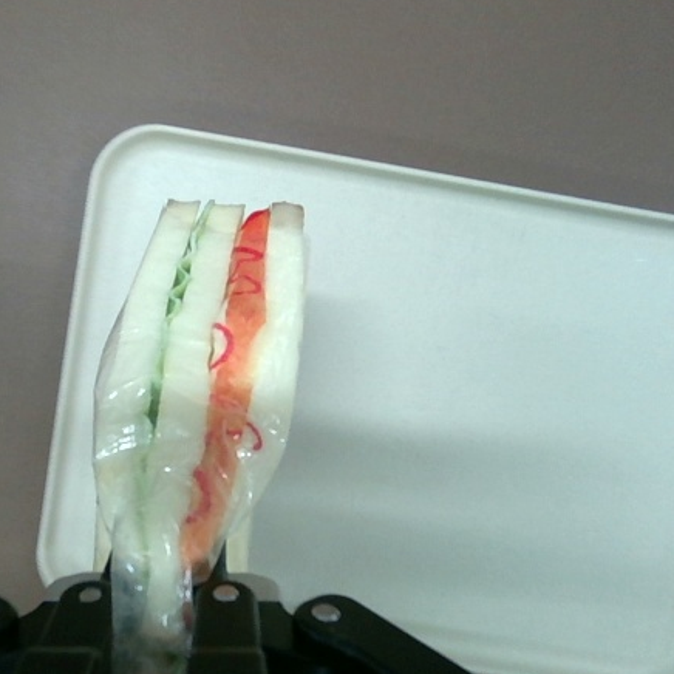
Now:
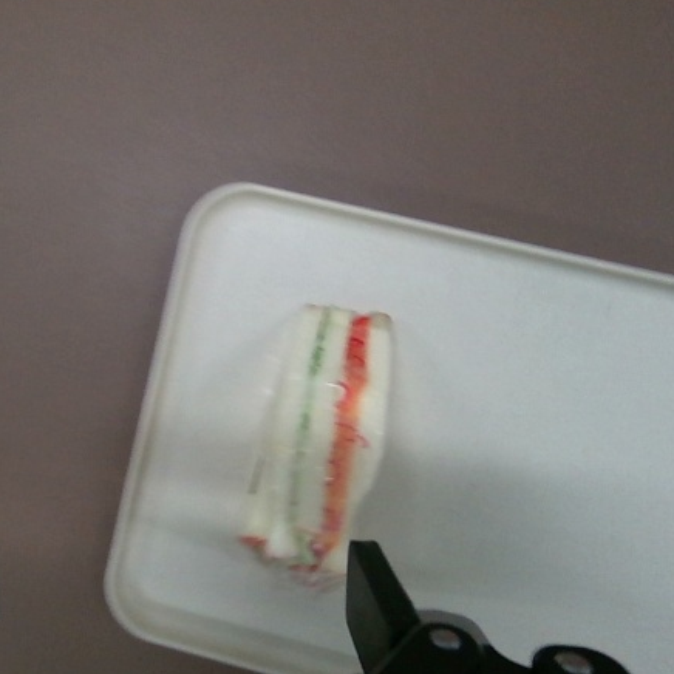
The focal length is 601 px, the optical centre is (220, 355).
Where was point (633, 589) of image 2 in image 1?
[558, 504]
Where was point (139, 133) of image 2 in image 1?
[35, 77]
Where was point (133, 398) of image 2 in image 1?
[52, 360]
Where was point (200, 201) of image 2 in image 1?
[106, 147]
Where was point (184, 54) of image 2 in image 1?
out of view
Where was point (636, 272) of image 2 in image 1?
[543, 195]
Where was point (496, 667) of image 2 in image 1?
on the gripper
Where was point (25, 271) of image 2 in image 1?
out of view
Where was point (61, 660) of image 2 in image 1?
hidden
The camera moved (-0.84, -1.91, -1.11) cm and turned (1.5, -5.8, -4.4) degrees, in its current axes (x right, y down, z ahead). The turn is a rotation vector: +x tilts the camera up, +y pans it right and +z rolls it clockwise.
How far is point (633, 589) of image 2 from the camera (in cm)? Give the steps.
Same point in image 1: (558, 504)
Lens distortion: small
Without the rotation = (558, 504) rotated by (-1.5, 5.8, 4.4) degrees = (632, 561)
Shift in y = 561 - 589 = -28 px
Pixels from centre = 561 - 355 = 206 px
Depth = (focal length × move down - pixels from centre × move ahead) / shift = (601 × (-1.91) - 206 × (-1.11)) / (-28) = (-1147.91 - (-228.66)) / (-28) = -919.25 / (-28) = 32.8 cm
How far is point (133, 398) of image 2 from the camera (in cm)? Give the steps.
Same point in image 1: (52, 360)
Lens distortion: small
Without the rotation = (52, 360) rotated by (-1.5, 5.8, 4.4) degrees = (115, 365)
Shift in y = 365 - 398 = -33 px
Pixels from centre = 365 - 355 = 10 px
Depth = (focal length × move down - pixels from centre × move ahead) / shift = (601 × (-1.91) - 10 × (-1.11)) / (-33) = (-1147.91 - (-11.1)) / (-33) = -1136.81 / (-33) = 34.4 cm
